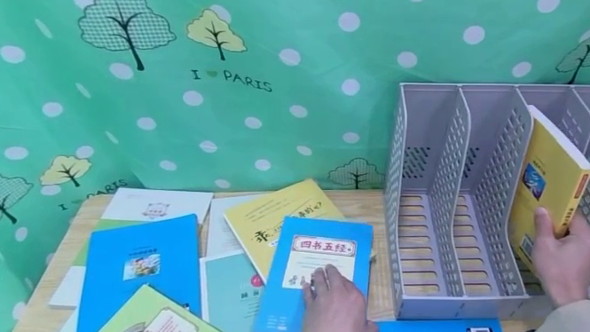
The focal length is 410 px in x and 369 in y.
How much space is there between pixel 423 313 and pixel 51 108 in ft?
2.07

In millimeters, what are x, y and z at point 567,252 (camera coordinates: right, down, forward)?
(307, 110, 428)

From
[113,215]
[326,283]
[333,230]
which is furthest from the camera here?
[113,215]

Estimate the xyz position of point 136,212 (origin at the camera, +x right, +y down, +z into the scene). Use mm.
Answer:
(-264, 87, 753)

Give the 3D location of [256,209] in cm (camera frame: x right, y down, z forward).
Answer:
(-6.3, 8.2, 71.7)

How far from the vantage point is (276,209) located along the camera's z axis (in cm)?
71.2

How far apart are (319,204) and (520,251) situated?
0.33m

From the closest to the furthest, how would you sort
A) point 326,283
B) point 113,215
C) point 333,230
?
1. point 326,283
2. point 333,230
3. point 113,215

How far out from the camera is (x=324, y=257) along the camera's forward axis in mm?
628

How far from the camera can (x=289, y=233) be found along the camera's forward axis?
664mm

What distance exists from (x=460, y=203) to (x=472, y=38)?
340 millimetres

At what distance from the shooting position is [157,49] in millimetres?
575

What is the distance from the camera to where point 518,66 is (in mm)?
518

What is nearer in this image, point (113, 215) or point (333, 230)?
point (333, 230)

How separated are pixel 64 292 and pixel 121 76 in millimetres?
353

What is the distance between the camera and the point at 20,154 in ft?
2.25

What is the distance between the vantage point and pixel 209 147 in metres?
0.70

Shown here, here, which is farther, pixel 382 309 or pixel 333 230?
pixel 333 230

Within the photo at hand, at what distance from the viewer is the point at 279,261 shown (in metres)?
0.63

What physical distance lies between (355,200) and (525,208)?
11.59 inches

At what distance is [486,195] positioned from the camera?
2.125 ft

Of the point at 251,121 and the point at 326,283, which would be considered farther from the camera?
the point at 251,121

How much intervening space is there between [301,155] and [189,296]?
0.28 metres
